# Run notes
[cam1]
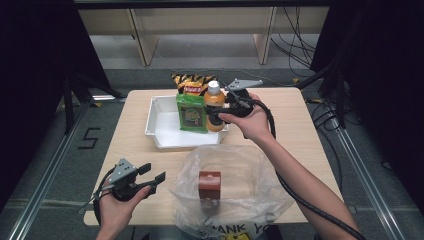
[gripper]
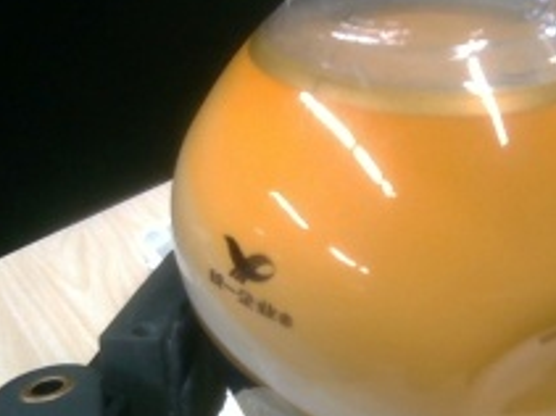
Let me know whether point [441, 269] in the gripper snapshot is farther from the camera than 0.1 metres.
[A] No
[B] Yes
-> A
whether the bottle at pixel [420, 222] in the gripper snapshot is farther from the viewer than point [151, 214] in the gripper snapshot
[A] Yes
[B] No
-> B
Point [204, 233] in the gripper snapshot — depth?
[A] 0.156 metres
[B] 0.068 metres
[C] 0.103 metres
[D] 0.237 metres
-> B
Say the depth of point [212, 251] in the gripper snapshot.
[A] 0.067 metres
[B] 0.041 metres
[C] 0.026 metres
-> A
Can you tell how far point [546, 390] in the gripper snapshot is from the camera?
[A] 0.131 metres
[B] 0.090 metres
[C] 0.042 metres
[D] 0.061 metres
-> D
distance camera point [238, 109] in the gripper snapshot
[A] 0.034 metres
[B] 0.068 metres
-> B
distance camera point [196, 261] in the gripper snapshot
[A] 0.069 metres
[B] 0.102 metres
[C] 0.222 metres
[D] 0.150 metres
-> A
